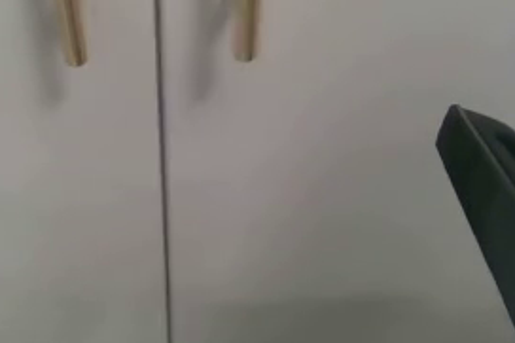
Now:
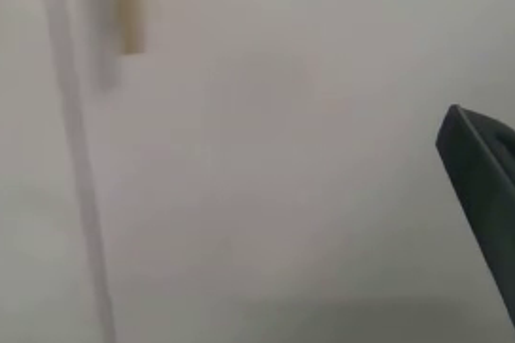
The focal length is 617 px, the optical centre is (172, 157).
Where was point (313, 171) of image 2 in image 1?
[397, 164]
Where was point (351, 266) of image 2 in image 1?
[419, 253]
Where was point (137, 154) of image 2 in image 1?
[225, 160]
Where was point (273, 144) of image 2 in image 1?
[362, 141]
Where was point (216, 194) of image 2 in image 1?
[299, 194]
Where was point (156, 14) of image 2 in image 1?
[265, 17]
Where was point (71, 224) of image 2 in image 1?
[146, 236]
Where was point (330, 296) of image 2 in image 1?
[394, 285]
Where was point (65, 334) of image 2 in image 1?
out of view
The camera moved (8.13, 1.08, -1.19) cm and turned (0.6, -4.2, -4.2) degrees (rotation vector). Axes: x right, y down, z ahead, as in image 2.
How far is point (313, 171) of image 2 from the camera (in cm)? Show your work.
Match in image 1: (397, 164)
Lens distortion: small
Without the rotation = (397, 164) rotated by (-0.6, 4.2, 4.2) degrees = (448, 189)
Parallax in x = 448 - 313 = 135 px
Pixels from centre = 448 - 172 = 276 px
Depth = (focal length · move right - pixels from centre · move ahead) / parallax = (617 · 8.13 - 276 · (-1.19)) / 135 = (5016.21 - (-328.44)) / 135 = 5344.65 / 135 = 39.6 cm
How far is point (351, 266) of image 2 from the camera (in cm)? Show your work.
Match in image 1: (419, 253)
Lens distortion: small
Without the rotation = (419, 253) rotated by (-0.6, 4.2, 4.2) degrees = (465, 283)
Parallax in x = 465 - 351 = 114 px
Pixels from centre = 465 - 172 = 293 px
Depth = (focal length · move right - pixels from centre · move ahead) / parallax = (617 · 8.13 - 293 · (-1.19)) / 114 = (5016.21 - (-348.67)) / 114 = 5364.88 / 114 = 47.1 cm
